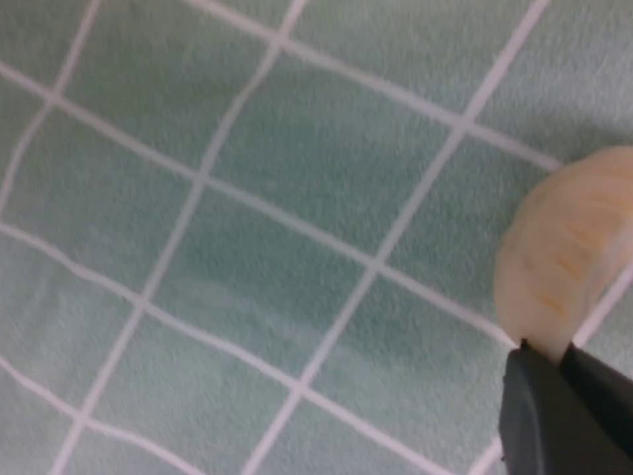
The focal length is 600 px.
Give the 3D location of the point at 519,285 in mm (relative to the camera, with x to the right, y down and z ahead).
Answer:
(45, 11, 133)

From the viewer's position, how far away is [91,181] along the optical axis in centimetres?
17.2

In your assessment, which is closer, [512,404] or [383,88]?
[512,404]

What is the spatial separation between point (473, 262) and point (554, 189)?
0.086 ft

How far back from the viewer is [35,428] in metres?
0.189

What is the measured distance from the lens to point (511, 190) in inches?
5.70

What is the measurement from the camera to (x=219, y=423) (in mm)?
173

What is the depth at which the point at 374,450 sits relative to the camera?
16.2cm

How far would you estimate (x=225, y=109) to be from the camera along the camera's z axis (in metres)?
0.160

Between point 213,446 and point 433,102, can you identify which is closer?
point 433,102

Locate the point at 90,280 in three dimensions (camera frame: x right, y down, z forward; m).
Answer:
(-0.067, 0.013, 0.177)

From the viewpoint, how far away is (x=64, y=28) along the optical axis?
16.7cm

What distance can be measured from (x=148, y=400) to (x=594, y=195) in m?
0.133

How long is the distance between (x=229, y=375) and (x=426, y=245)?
0.067 meters

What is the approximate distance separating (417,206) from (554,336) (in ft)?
0.151

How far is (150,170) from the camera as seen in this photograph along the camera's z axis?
0.167 m

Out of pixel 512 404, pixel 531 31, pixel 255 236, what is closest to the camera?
pixel 512 404

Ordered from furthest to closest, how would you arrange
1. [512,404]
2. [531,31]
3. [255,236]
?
[255,236], [531,31], [512,404]

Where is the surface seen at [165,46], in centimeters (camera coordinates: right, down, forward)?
(-4.1, -5.1, 16.1)

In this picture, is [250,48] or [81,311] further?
[81,311]

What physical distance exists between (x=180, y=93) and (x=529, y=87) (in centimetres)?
8.9

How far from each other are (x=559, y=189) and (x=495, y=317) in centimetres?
3.5

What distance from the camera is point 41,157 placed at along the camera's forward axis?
175 millimetres
